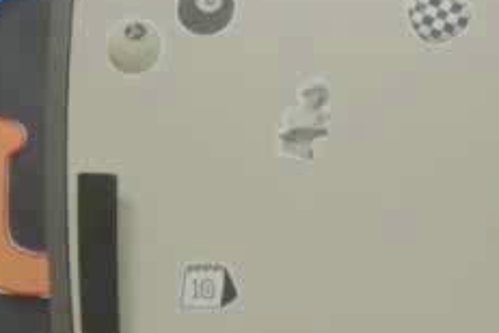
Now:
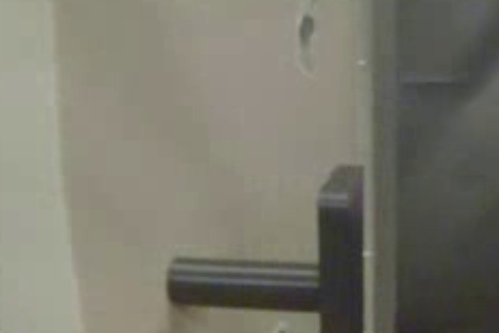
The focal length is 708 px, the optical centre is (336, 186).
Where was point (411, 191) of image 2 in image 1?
hidden
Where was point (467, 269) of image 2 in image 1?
out of view
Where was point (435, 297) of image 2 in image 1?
out of view
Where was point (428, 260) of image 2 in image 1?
out of view
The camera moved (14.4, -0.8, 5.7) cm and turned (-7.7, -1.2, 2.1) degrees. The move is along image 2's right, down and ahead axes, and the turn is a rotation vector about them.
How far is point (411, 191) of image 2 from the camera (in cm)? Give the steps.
Same point in image 1: hidden, so can't triangulate
Estimated depth: about 98.2 cm
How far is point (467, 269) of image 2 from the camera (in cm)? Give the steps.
Same point in image 1: out of view, so can't triangulate
Estimated depth: about 100.6 cm
